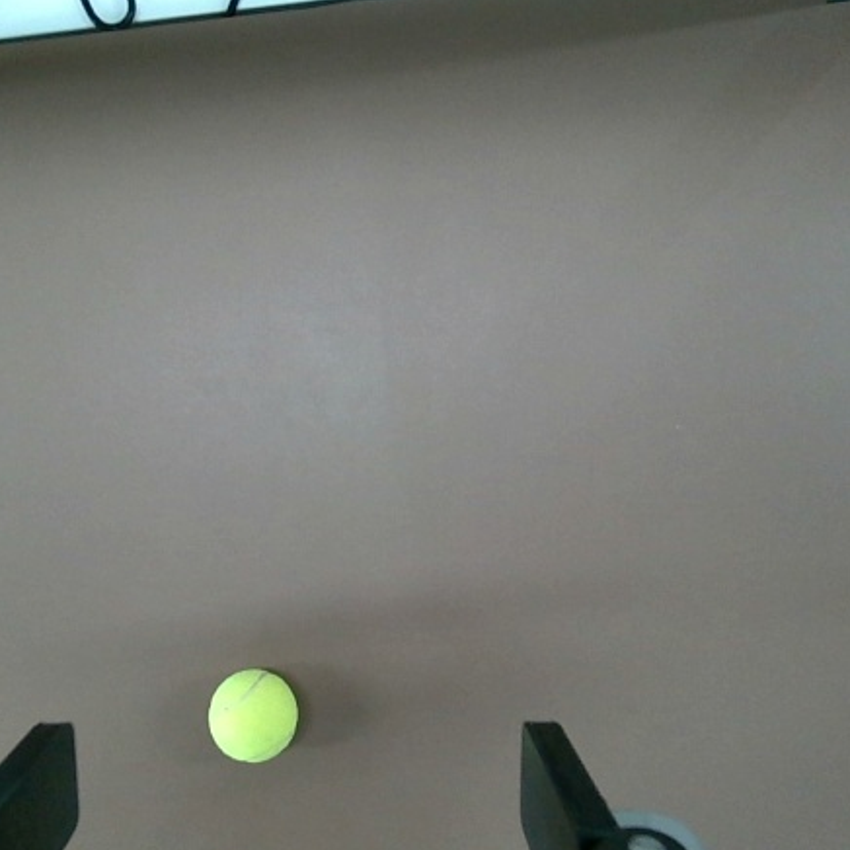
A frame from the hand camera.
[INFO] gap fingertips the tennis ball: 41.2 cm
